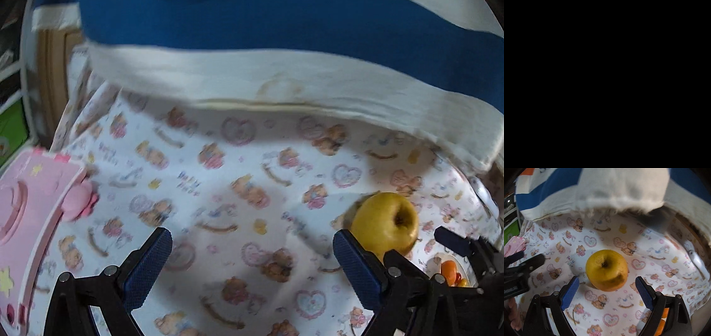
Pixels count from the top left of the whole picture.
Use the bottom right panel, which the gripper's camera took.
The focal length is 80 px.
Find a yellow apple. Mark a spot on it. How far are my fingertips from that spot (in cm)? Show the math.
Where the fingertips would meet: at (608, 277), depth ≈ 12.9 cm
Yellow apple: at (606, 270), depth ≈ 13.1 cm
Ahead = object depth - fingertip depth = 13.1 - 12.9 = 0.2 cm
Right of the fingertips ≈ -0.2 cm
Down from the fingertips ≈ -1.1 cm
Distance = sqrt(ahead^2 + right^2 + down^2) = sqrt(0.2^2 + (-0.2)^2 + (-1.1)^2) = 1.1 cm
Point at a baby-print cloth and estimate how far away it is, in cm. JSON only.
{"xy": [594, 240], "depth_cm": 18.8}
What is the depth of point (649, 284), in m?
0.19
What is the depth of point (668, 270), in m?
0.15
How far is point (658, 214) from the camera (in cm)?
11.3
